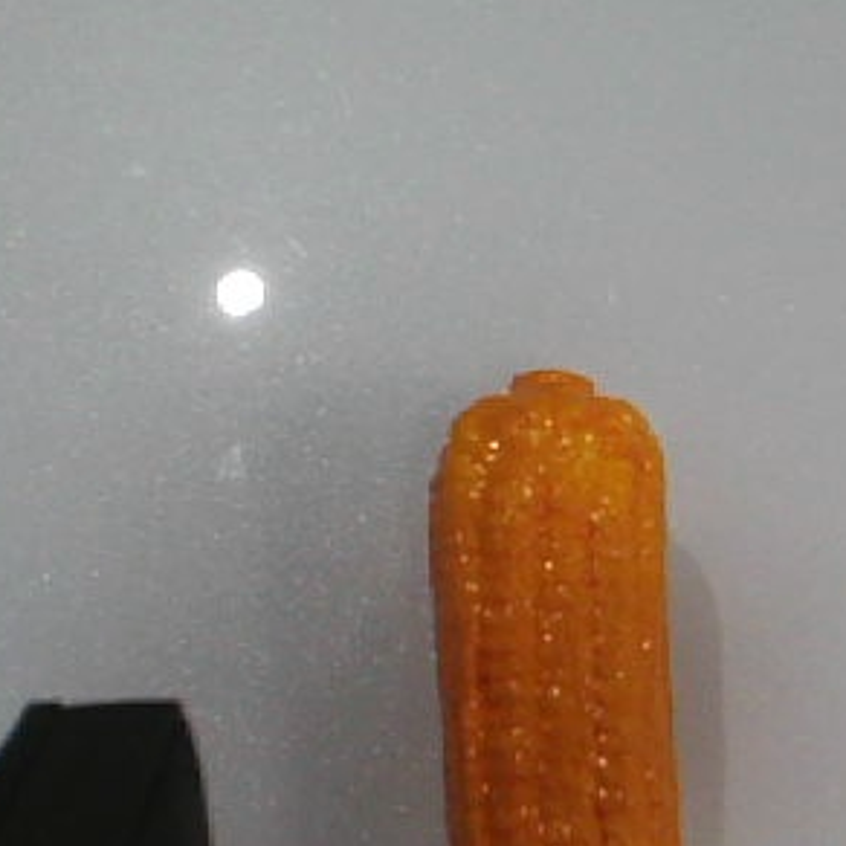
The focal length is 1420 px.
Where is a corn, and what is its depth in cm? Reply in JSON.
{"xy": [563, 821], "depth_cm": 24.3}
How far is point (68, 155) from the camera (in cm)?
35.0
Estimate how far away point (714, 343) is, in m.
0.324
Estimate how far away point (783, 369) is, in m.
0.320
